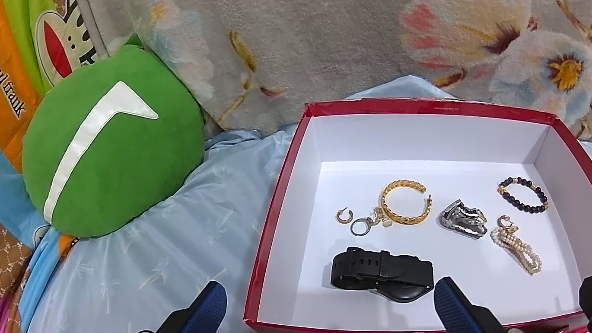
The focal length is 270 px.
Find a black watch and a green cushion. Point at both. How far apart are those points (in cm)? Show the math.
Black watch: at (381, 271), depth ≈ 22.5 cm
Green cushion: at (108, 152), depth ≈ 28.6 cm
Difference across the image ≈ 39.3 cm
Depth difference = 28.6 - 22.5 = 6.1 cm
Straight-line distance = √(difference across the image² + depth difference²) = √(39.3² + 6.1²) = 39.8 cm
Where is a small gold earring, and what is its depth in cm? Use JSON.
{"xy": [344, 216], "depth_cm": 29.6}
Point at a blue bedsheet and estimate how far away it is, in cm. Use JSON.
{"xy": [154, 269], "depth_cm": 26.9}
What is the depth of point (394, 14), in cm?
25.6
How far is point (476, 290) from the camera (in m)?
0.217
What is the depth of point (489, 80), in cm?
29.9
